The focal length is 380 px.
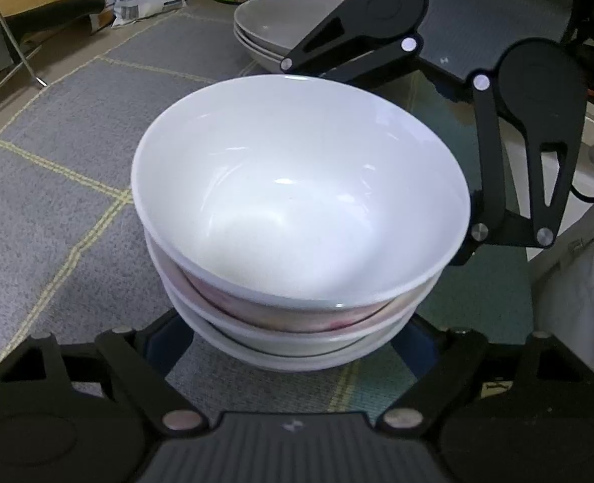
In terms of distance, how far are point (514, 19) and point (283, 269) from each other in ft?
0.473

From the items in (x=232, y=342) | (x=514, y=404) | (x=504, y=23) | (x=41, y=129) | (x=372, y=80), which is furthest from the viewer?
(x=41, y=129)

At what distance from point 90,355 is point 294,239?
0.091 metres

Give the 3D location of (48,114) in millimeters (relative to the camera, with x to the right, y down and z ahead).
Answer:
(-210, -104, 252)

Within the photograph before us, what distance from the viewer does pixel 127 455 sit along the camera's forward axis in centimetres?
5.0

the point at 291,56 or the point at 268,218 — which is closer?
the point at 268,218

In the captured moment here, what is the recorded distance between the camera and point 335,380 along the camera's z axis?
0.528 feet

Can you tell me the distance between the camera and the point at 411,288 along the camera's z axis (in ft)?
0.290

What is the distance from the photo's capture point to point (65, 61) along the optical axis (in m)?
0.314

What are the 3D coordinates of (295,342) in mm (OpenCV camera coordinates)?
(0, 26, 94)

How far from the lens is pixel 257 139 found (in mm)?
155

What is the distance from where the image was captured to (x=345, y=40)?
163 millimetres

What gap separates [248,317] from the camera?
90 millimetres

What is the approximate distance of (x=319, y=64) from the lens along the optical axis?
17.6cm

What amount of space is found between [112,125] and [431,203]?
236mm

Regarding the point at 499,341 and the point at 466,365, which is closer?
the point at 466,365

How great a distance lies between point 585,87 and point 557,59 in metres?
0.017

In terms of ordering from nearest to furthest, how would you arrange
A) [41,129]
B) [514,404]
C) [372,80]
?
[514,404] → [372,80] → [41,129]

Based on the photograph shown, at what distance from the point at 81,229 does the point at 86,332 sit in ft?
0.216

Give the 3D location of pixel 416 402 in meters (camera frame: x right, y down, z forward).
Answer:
(0.023, 0.031, 0.065)

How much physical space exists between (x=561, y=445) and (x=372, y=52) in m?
0.166

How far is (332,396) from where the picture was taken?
15.7 centimetres

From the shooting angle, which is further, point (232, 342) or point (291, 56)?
point (291, 56)
